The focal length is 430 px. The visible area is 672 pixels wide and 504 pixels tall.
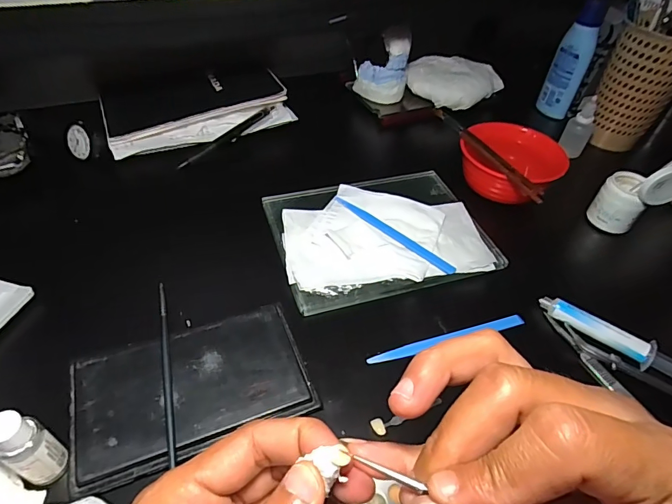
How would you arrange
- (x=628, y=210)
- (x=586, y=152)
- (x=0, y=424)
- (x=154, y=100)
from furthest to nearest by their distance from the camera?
1. (x=586, y=152)
2. (x=154, y=100)
3. (x=628, y=210)
4. (x=0, y=424)

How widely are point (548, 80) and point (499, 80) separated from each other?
0.066 m

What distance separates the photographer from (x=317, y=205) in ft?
1.407

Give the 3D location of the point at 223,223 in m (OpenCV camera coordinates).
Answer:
(-0.129, -0.033, 0.489)

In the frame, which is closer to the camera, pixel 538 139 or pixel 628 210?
pixel 628 210

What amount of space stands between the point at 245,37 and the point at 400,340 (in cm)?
46.3

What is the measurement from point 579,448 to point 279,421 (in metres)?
0.109

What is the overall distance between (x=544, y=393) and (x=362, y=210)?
293 mm

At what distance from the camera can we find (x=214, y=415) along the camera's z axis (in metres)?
0.275

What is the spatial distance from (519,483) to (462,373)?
0.042 meters

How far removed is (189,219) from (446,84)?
1.215ft

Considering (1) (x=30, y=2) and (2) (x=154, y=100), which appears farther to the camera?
(2) (x=154, y=100)

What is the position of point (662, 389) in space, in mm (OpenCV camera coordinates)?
(245, 103, 319)

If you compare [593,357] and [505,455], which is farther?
[593,357]

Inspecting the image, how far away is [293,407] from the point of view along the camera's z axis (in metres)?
0.286

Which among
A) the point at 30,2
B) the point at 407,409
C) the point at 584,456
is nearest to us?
the point at 584,456

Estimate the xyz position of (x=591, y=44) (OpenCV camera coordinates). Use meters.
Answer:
(0.324, -0.264, 0.540)

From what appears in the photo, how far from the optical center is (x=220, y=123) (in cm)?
50.8

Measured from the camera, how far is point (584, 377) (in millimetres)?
336

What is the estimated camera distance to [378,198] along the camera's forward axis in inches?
16.80

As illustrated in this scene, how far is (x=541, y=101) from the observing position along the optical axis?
61.4 cm

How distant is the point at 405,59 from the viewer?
54.7 cm

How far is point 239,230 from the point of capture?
49.0 centimetres
